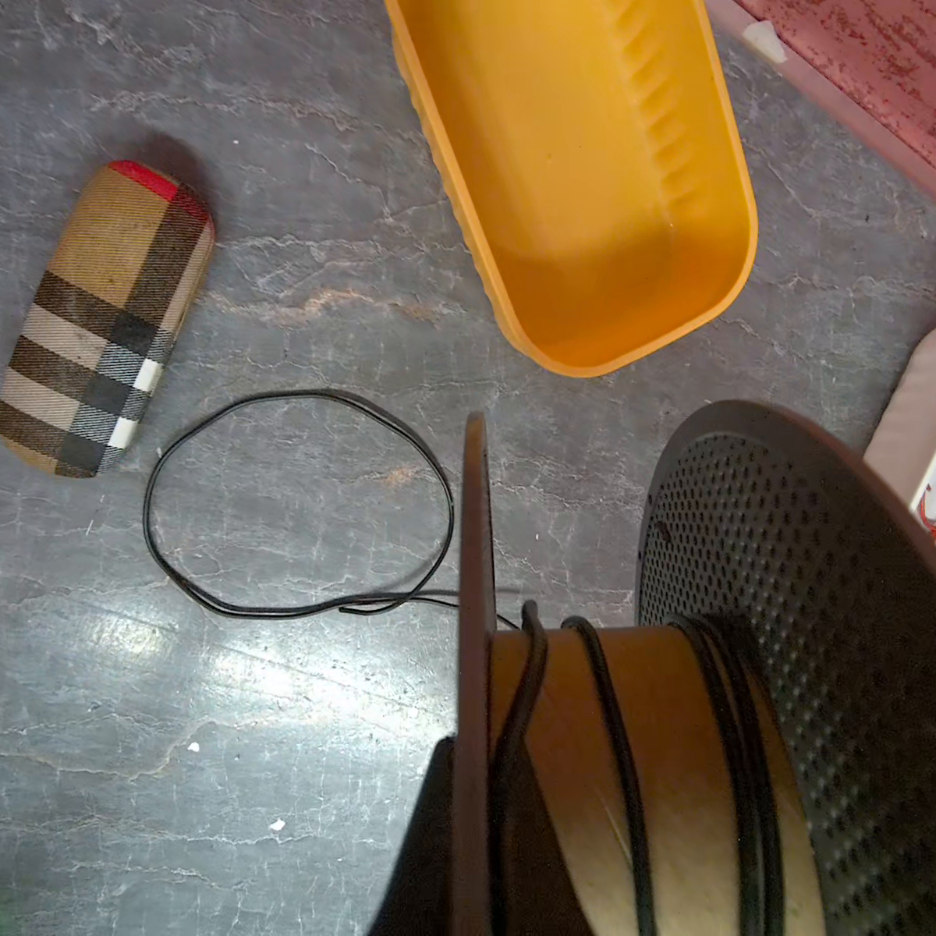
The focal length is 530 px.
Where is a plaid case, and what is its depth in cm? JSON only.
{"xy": [121, 281], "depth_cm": 26.9}
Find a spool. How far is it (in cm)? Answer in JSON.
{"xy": [682, 774], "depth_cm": 10.4}
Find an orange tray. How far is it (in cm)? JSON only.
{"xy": [569, 99], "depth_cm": 33.6}
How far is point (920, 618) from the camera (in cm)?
7.3
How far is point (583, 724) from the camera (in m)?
0.111
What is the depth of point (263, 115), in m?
0.303
